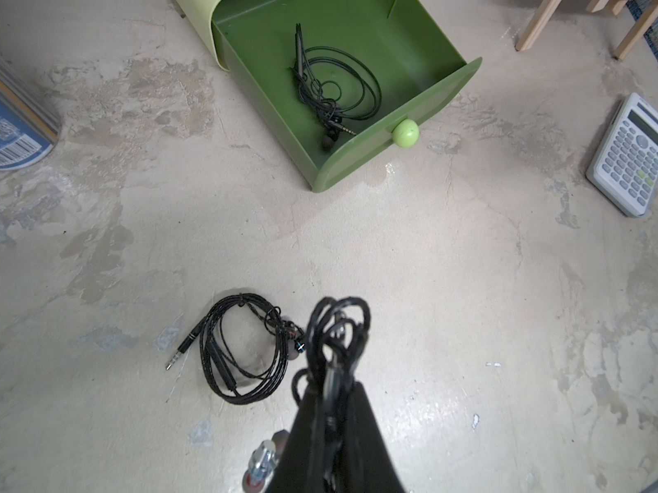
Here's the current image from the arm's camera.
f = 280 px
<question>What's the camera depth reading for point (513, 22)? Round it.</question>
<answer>37 cm, roughly.</answer>
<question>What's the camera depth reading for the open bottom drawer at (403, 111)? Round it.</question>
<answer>22 cm, roughly.</answer>
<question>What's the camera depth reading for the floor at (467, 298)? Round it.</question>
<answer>26 cm, roughly.</answer>
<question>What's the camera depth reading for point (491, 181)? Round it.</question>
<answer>30 cm, roughly.</answer>
